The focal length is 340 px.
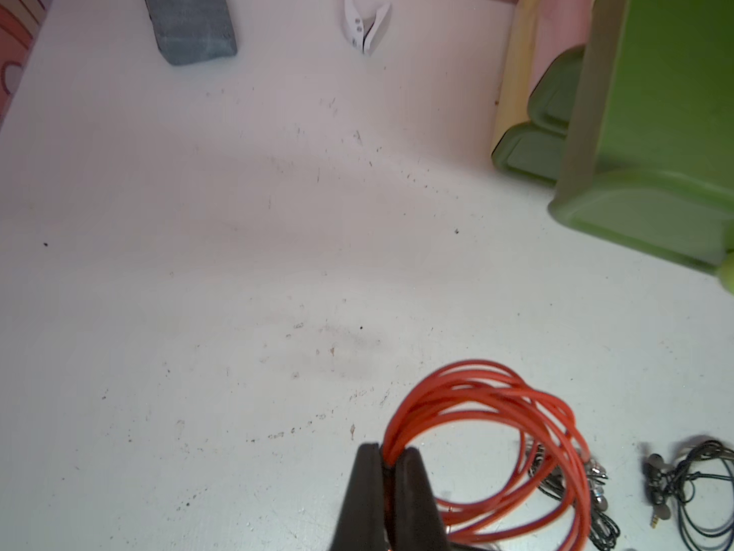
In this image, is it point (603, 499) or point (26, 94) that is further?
point (26, 94)

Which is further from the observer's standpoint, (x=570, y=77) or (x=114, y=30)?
(x=114, y=30)

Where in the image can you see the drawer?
(727, 109)

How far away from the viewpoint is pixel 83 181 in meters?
0.32

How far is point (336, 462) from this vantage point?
27.3 cm

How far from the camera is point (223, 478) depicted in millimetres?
268

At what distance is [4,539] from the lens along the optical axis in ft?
0.84

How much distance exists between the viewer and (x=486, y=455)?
0.909ft

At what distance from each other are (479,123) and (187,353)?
34.7 cm

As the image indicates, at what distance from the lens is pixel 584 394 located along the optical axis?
0.959 ft

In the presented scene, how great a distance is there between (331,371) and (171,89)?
0.29m

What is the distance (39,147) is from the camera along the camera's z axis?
32.4cm

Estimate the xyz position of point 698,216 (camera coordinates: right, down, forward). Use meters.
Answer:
(0.141, -0.023, 0.129)

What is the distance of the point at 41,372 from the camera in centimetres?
28.2

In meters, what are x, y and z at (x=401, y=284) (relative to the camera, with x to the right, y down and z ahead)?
(0.033, 0.007, 0.310)

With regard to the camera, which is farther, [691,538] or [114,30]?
[114,30]

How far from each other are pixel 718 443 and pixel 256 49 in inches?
22.57

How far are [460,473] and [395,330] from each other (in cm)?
12.2

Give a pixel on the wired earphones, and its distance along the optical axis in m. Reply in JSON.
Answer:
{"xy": [600, 523], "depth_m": 0.255}
